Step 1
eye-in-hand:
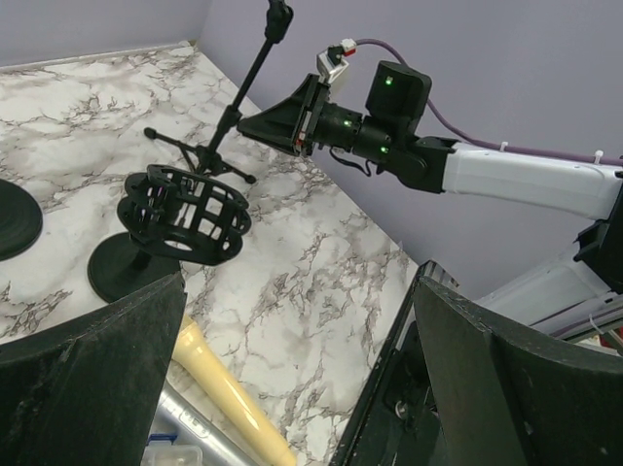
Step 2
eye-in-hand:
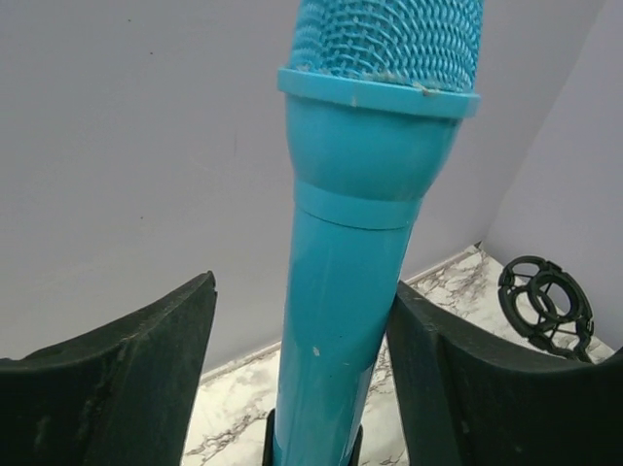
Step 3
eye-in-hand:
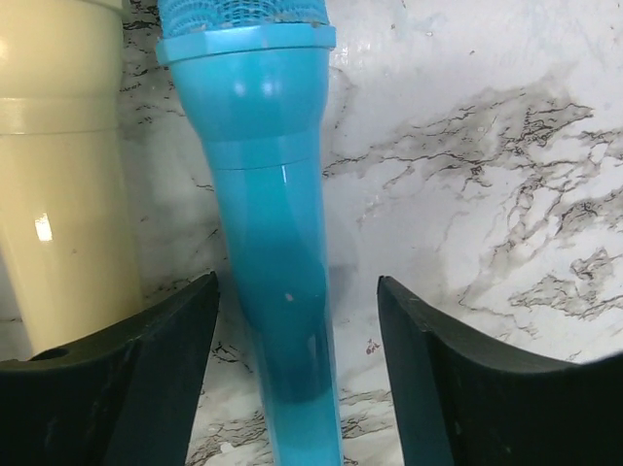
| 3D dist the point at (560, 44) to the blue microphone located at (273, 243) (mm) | 157 |
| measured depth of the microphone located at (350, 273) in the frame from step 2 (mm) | 105 |
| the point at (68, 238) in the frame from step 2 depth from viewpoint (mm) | 304 |
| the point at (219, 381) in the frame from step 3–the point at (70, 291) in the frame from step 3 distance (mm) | 83 |
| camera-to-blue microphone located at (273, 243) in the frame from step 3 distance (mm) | 111 |
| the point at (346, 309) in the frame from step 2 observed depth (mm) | 111 |
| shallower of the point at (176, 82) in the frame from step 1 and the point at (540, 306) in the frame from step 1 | point at (540, 306) in the frame from step 1 |
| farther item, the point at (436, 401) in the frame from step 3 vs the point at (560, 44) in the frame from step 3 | point at (560, 44) in the frame from step 3 |
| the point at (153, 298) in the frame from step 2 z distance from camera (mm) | 394 |
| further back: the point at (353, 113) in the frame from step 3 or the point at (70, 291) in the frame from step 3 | point at (353, 113) in the frame from step 3 |
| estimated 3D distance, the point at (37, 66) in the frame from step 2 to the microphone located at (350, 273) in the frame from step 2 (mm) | 245 |
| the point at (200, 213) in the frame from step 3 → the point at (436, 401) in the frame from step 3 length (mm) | 104 |
